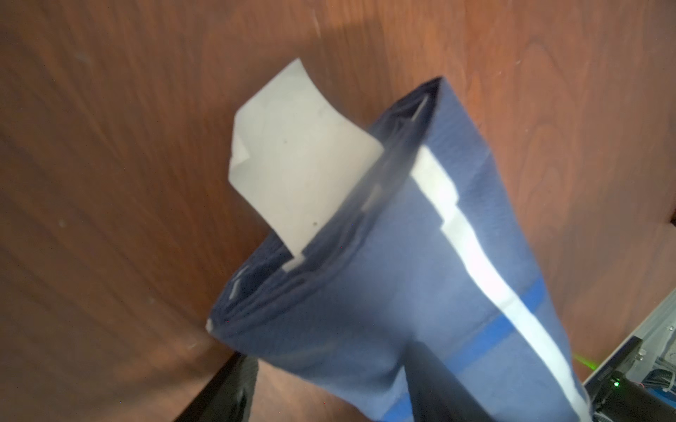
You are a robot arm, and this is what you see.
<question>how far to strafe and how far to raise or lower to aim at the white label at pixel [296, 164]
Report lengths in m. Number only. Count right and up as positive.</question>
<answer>[-0.013, 0.066]</answer>
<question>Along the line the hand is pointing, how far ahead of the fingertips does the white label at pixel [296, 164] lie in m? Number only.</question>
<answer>0.014</answer>
